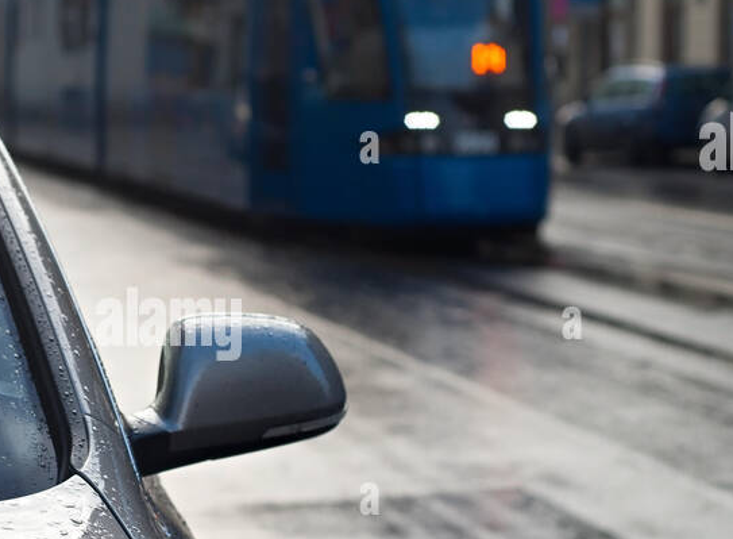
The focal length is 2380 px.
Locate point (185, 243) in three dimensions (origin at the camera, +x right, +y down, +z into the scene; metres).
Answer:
(-1.50, -0.22, 19.70)

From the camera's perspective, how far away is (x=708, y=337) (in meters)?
13.2

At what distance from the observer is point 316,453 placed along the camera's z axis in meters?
9.21

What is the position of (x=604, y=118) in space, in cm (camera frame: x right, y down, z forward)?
(387, -246, 3953)

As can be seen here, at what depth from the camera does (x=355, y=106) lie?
18.3 meters

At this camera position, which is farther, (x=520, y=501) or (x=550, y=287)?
(x=550, y=287)

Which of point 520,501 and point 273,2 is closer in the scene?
point 520,501

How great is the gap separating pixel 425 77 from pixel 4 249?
15.3 meters

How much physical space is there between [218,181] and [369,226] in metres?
1.38

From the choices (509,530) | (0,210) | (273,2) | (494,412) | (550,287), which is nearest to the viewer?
(0,210)

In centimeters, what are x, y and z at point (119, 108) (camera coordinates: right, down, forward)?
(-264, -172, 2541)

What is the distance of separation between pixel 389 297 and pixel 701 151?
2519 cm

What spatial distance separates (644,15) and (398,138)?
121ft

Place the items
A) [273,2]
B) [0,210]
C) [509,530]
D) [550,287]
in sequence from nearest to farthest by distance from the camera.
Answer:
1. [0,210]
2. [509,530]
3. [550,287]
4. [273,2]

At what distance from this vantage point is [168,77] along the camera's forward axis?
2260 centimetres

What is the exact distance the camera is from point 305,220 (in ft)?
65.3

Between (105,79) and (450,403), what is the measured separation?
1627cm

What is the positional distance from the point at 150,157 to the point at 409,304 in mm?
9227

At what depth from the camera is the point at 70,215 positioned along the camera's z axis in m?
23.3

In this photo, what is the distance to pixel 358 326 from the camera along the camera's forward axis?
44.4 ft

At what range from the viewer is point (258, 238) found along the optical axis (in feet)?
67.9

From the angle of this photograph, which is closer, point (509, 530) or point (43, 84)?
point (509, 530)

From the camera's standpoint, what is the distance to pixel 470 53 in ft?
59.6
